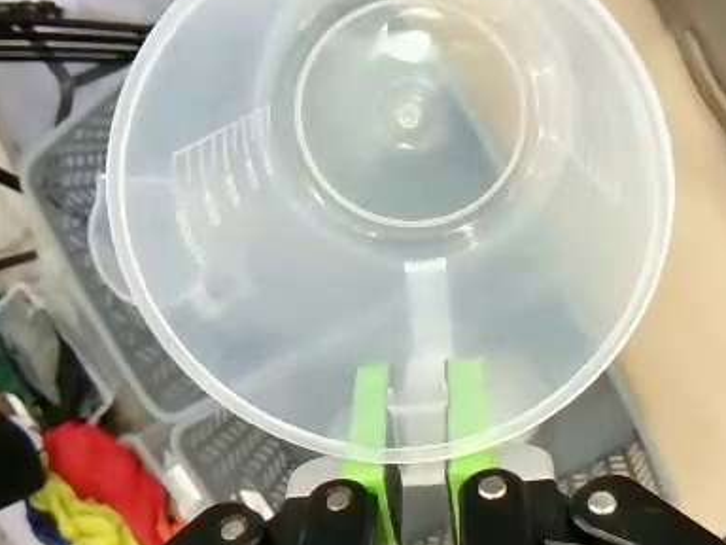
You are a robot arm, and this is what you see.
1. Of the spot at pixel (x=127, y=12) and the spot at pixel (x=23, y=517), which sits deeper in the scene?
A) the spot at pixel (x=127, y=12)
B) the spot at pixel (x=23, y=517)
B
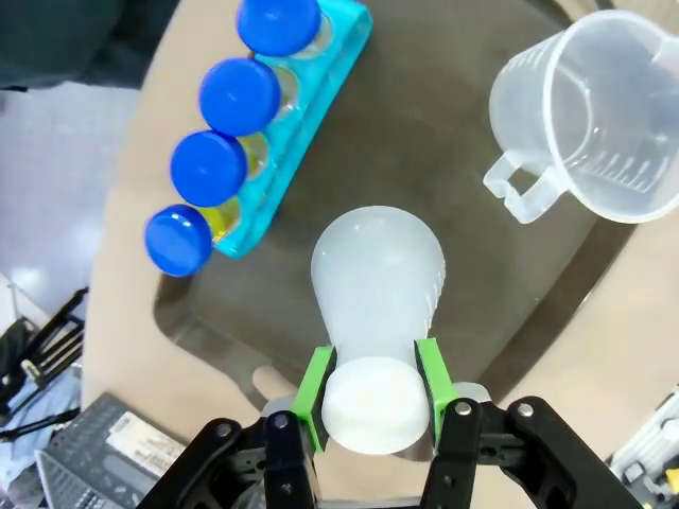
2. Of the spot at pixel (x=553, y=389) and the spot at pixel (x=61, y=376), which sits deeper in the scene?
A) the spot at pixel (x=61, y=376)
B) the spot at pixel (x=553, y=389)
A
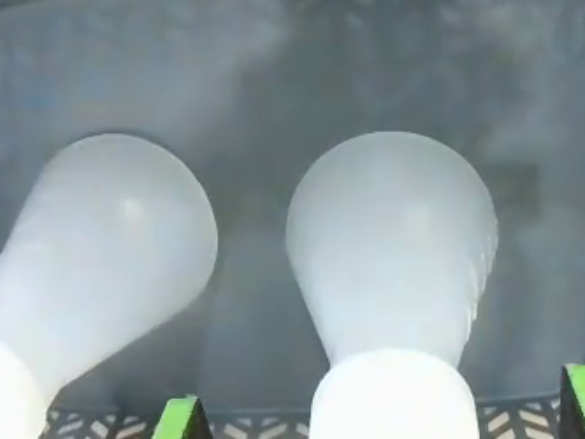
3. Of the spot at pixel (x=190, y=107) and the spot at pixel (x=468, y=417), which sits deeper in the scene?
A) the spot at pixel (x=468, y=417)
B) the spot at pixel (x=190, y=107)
B
